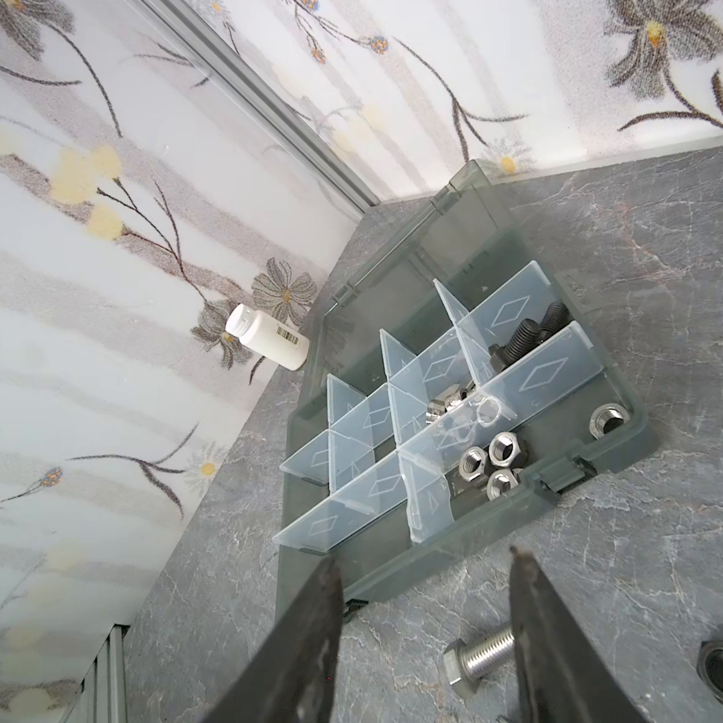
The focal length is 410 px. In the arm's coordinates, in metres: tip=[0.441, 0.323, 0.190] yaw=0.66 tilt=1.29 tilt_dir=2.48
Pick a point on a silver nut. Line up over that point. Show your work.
Silver nut: pixel (506, 448)
Where the gripper would land: (658, 656)
Error right in the image ≈ -0.057 m
Error up in the image ≈ 0.120 m
Image right, in the arm's axes = (cos(yaw), sin(yaw)) = (cos(0.66), sin(0.66)) = (0.790, 0.613)
Image up, in the arm's axes = (-sin(yaw), cos(yaw)) = (-0.613, 0.790)
Move = error right × image right + error up × image up = -0.057 × (0.790, 0.613) + 0.120 × (-0.613, 0.790) = (-0.119, 0.060) m
Target = tip + move = (0.441, 0.323) + (-0.119, 0.060) = (0.322, 0.383) m
Length of the move = √((-0.119)² + 0.060²) = 0.133 m
Lined up before the move (within 0.02 m)? 0.133 ≥ 0.02, so no
